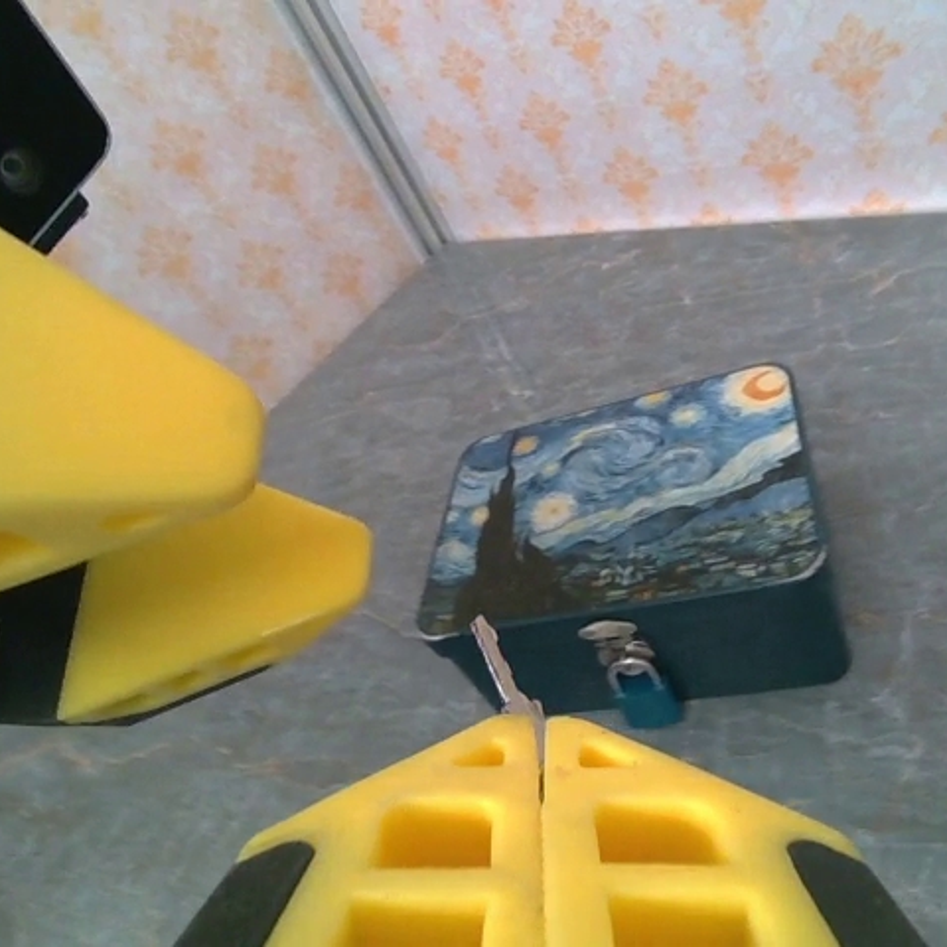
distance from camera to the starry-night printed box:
322 millimeters
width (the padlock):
24 millimeters
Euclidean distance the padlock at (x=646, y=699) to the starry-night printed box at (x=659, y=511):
79 millimeters
